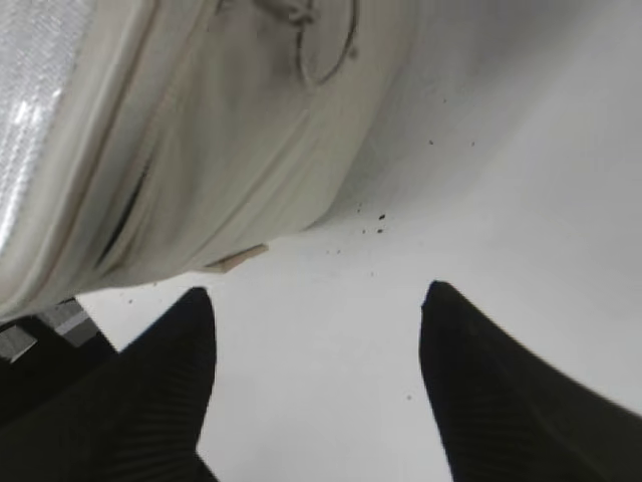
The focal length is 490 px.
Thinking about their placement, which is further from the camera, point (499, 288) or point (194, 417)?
point (499, 288)

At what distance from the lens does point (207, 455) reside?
0.914 feet

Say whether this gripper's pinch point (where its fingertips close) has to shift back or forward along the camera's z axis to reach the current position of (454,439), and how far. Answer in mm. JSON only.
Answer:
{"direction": "back", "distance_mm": 23}

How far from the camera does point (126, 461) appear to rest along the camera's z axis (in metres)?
0.070

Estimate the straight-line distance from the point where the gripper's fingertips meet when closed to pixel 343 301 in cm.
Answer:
10.8

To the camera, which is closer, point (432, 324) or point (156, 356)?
point (156, 356)

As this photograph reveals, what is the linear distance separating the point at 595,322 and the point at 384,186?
0.311 feet

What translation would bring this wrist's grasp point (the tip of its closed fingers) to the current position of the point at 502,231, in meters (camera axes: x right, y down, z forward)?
(0.071, -0.022, 0.071)

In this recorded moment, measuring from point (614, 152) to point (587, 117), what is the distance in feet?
0.049

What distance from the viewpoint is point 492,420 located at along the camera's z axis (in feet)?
0.257

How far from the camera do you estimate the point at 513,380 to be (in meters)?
0.078

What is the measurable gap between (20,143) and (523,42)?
0.164 m

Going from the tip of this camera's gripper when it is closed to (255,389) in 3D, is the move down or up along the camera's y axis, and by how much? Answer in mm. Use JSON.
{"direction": "down", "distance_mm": 61}

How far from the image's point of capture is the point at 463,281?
7.94 inches

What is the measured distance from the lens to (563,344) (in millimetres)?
188

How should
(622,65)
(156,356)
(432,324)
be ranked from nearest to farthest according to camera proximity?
(156,356)
(432,324)
(622,65)

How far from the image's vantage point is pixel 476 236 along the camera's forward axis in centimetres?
19.7

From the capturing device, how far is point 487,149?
19.1cm

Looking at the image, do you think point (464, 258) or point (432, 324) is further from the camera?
point (464, 258)

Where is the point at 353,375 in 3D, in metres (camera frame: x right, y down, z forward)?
(0.014, 0.071, 0.230)

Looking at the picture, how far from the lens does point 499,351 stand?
0.284 ft

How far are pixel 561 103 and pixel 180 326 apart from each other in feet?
0.501

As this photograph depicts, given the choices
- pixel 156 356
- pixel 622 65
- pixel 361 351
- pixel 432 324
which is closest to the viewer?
pixel 156 356

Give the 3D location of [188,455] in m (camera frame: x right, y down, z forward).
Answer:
(-0.028, 0.048, 0.102)

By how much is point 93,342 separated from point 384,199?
1.891ft

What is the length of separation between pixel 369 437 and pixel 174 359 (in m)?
0.165

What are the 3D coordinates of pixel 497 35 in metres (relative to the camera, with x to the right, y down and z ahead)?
(0.064, -0.069, 0.184)
